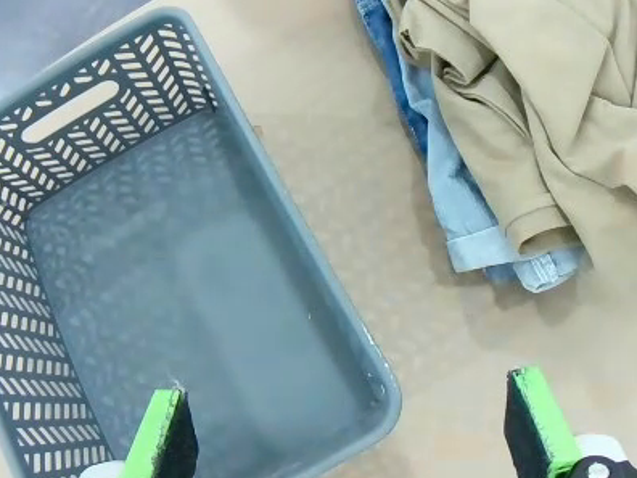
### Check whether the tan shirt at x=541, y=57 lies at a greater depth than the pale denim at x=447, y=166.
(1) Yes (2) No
2

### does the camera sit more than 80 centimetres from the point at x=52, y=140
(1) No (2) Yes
1

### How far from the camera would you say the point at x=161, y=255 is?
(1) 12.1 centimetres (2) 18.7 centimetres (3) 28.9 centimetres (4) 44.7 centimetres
4

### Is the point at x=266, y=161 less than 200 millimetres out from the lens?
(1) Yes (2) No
2

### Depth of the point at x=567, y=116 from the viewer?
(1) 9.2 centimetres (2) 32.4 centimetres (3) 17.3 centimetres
2

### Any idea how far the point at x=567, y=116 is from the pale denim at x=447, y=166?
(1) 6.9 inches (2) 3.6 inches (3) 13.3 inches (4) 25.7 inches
2

